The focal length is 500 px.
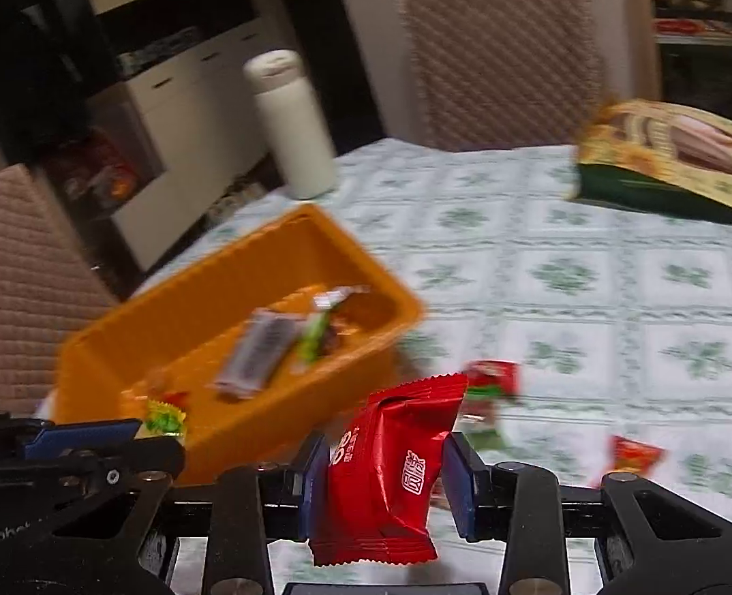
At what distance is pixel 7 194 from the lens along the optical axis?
0.837 meters

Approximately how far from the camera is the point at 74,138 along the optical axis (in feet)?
6.355

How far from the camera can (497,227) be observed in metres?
0.455

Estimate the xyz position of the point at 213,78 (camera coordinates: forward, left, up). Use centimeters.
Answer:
(248.9, 82.5, 118.7)

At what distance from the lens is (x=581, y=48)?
927 millimetres

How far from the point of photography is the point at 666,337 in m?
0.300

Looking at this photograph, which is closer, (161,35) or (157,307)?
(157,307)

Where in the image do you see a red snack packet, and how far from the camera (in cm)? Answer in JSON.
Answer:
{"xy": [387, 478], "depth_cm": 12.2}

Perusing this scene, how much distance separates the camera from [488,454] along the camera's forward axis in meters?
0.279

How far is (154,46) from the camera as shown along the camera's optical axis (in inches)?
88.03

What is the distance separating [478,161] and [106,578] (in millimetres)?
587

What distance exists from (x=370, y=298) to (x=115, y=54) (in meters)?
2.353

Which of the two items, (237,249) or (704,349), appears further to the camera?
(237,249)

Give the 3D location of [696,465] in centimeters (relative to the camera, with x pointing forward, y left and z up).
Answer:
(22.5, -18.0, -9.0)

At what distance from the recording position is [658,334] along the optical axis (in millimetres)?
304

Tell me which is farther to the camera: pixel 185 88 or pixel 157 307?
pixel 185 88

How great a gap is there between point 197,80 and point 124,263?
3.371 ft

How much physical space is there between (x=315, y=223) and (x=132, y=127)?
2084 mm
